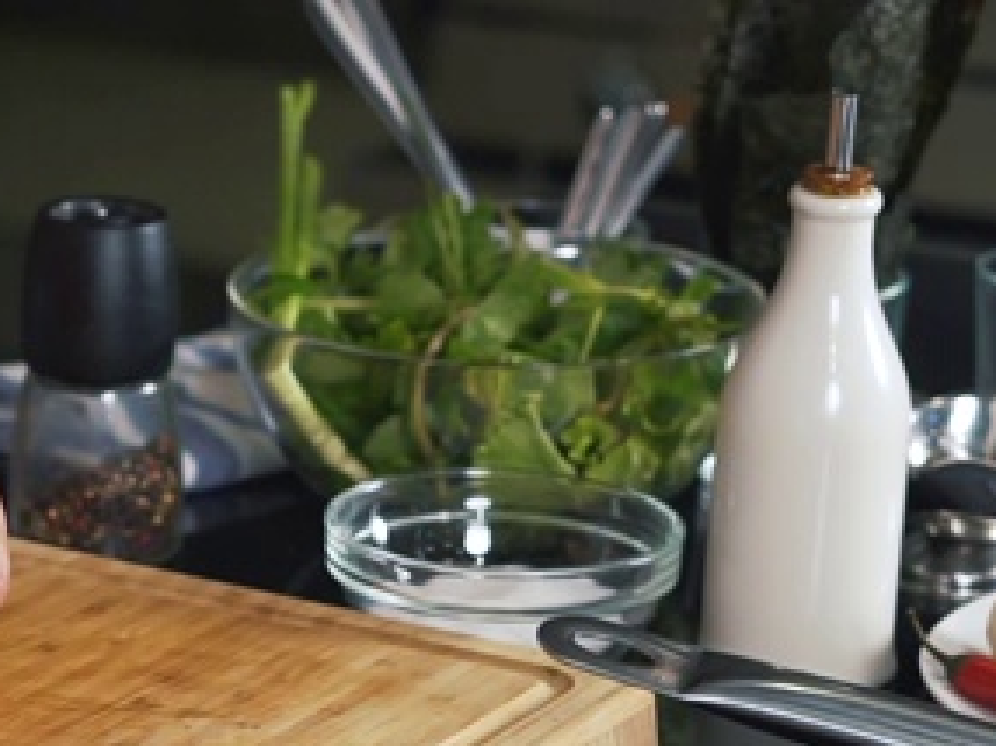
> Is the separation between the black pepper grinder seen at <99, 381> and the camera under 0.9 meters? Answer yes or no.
no
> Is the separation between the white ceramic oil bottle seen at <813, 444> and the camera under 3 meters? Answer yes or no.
yes
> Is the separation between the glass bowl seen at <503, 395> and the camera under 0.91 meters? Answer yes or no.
no
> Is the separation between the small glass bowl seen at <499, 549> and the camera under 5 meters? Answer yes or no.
yes
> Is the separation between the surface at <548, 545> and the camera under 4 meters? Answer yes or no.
yes
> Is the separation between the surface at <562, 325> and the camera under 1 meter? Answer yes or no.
no
